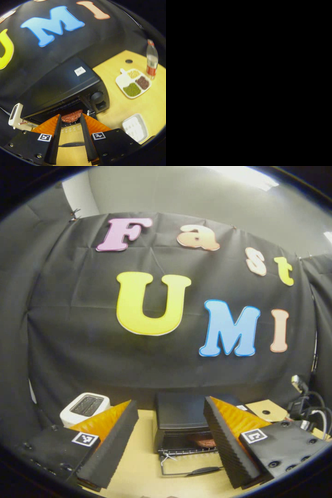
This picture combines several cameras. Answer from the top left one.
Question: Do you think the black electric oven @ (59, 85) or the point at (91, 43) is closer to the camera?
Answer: black electric oven @ (59, 85)

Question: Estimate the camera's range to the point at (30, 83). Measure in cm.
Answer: 43.1

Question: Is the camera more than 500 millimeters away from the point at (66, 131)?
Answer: no

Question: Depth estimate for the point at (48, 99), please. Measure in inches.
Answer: 7.8

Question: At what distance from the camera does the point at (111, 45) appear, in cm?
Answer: 46.3

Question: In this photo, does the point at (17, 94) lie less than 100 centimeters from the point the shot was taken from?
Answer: yes

